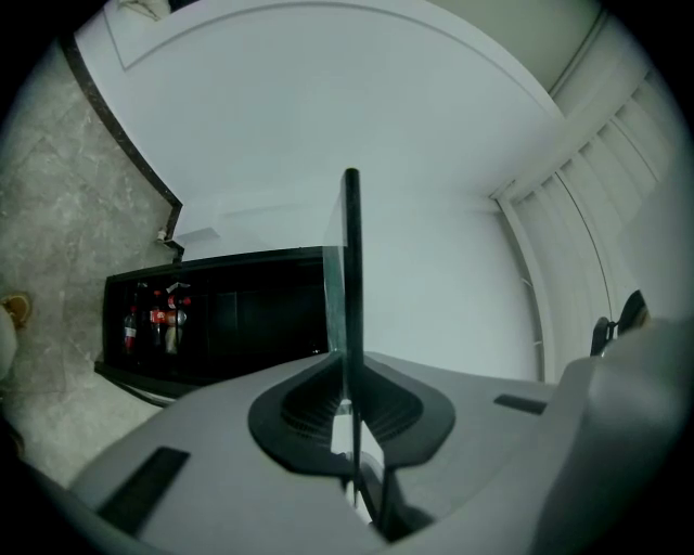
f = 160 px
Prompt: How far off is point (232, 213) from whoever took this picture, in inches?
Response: roughly 32.8 in

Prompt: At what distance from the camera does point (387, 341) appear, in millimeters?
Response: roughly 769 mm

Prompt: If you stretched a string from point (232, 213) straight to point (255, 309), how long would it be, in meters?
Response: roughly 0.615 m

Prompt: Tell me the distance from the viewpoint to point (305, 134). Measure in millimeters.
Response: roughly 600 mm

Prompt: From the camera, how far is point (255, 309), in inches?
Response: roughly 26.4 in

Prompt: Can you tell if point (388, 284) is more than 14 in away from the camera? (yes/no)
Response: yes

